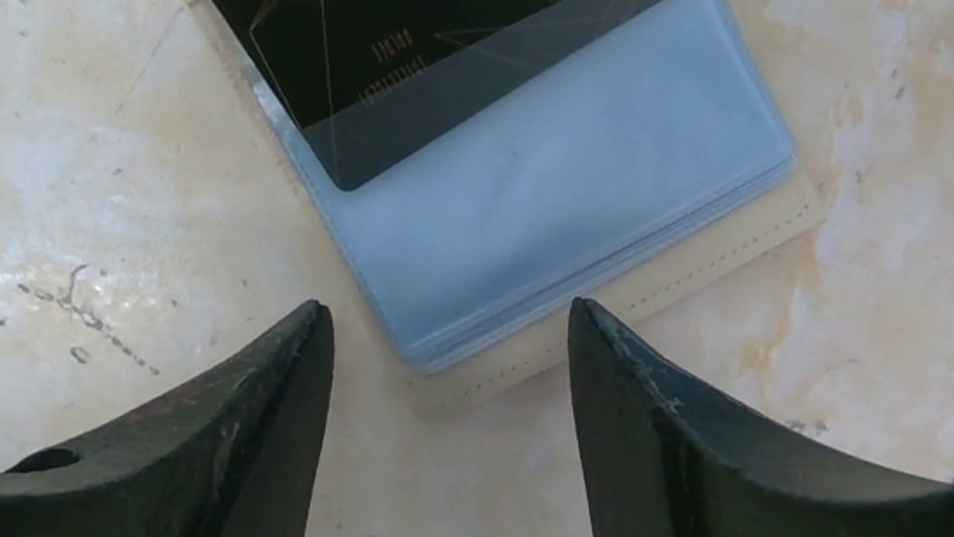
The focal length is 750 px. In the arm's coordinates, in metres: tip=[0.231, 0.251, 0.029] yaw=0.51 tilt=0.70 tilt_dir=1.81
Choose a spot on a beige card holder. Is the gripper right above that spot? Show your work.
Beige card holder: pixel (778, 215)
Going straight down, the gripper lands at: (444, 308)
Error right in the image: about 0.083 m
Error up in the image: about 0.014 m
Image right, in the arm's axes = (cos(yaw), sin(yaw)) = (cos(0.51), sin(0.51)) = (0.873, 0.488)
Image up, in the arm's axes = (-sin(yaw), cos(yaw)) = (-0.488, 0.873)
Move = error right * image right + error up * image up = 0.083 * (0.873, 0.488) + 0.014 * (-0.488, 0.873) = (0.066, 0.053) m
Target = tip + move = (0.231, 0.251) + (0.066, 0.053) = (0.297, 0.304) m
Length of the move = sqrt(0.066^2 + 0.053^2) = 0.085 m
Lined up (within 0.02 m)? 0.085 >= 0.02, so no
